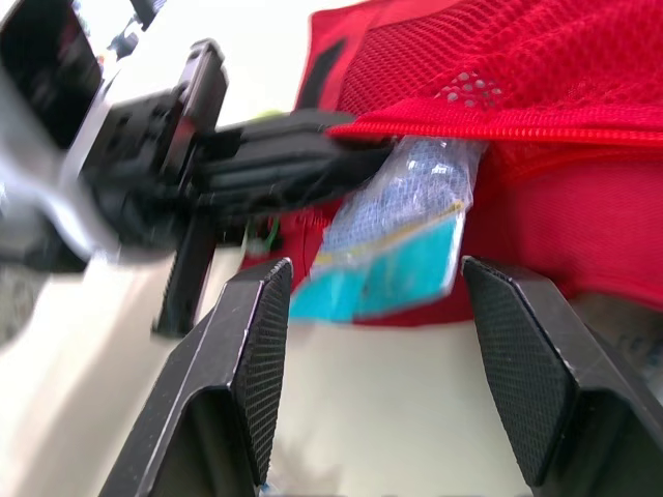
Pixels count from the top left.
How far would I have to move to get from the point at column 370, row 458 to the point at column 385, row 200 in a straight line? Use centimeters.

8.0

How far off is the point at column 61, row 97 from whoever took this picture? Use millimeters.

132

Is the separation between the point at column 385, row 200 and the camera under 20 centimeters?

Yes

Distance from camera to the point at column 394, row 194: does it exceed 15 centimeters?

No

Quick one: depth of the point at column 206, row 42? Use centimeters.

16.7

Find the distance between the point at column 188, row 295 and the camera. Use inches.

5.6

